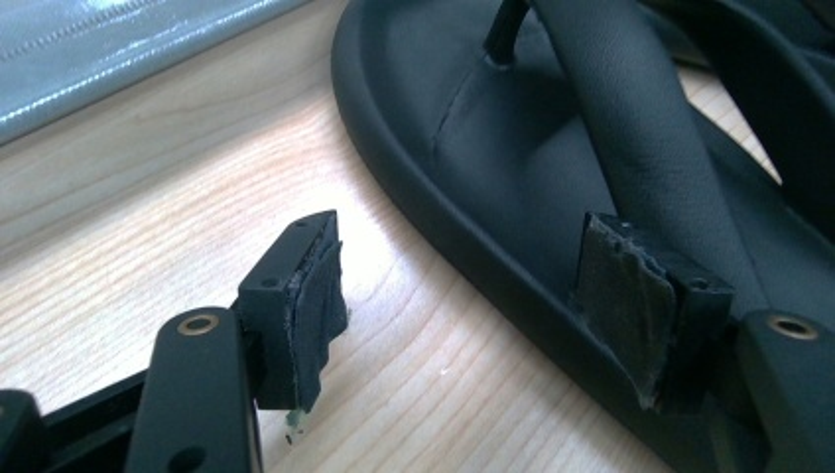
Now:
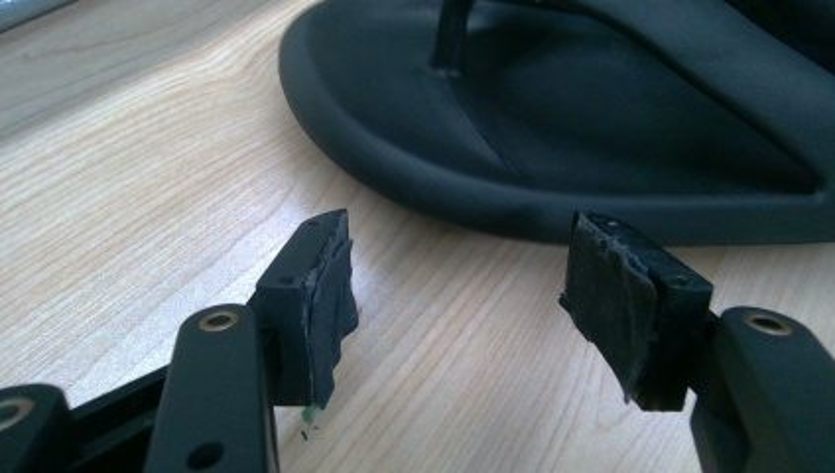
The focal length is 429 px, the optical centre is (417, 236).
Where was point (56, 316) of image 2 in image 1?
hidden
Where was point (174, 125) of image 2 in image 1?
[274, 195]
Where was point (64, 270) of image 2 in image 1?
hidden
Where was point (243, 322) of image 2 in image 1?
on the gripper
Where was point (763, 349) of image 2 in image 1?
on the gripper
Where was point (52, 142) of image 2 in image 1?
[157, 210]
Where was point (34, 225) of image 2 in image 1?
[137, 300]
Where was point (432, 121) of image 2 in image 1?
[540, 208]
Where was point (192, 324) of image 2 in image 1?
on the gripper
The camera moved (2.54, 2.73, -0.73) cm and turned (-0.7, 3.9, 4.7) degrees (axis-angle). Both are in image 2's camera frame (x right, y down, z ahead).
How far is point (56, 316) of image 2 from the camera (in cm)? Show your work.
In image 1: hidden, so can't triangulate
Estimated depth ~ 11.8 cm
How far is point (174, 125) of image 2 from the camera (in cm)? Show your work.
In image 1: (274, 195)
Lens distortion: small
Without the rotation = (274, 195) rotated by (0.7, -3.9, -4.7) degrees = (237, 202)
Shift in y = 202 - 125 = 77 px
Pixels from centre = 202 - 236 = -34 px
Depth = (focal length * move down - pixels from centre * move ahead) / shift = (429 * 2.73 - (-34) * (-0.73)) / 77 = (1171.17 - 24.82) / 77 = 1146.35 / 77 = 14.9 cm
